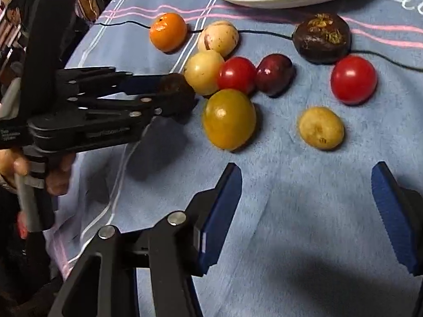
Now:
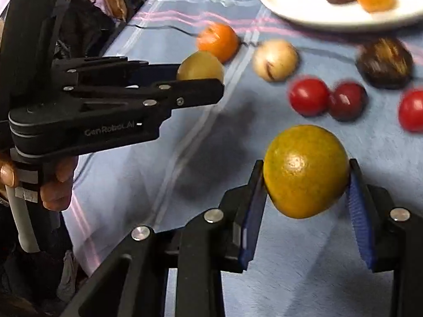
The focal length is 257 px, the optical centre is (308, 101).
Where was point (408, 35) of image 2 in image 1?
[350, 10]
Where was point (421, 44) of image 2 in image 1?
[363, 18]
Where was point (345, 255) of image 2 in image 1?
[279, 234]
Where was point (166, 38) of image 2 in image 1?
[125, 33]
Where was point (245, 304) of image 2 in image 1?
hidden
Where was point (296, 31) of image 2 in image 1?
[241, 14]
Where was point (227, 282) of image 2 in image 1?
hidden
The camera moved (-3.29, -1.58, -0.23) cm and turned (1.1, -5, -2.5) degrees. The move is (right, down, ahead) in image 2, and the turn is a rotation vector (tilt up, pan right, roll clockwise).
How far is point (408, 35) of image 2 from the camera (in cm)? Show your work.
Same point in image 1: (350, 10)
Lens distortion: too large to triangulate
Depth ≈ 21.9 cm
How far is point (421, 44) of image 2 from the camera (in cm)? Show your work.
Same point in image 1: (363, 18)
Lens distortion: too large to triangulate
Depth ≈ 20.9 cm
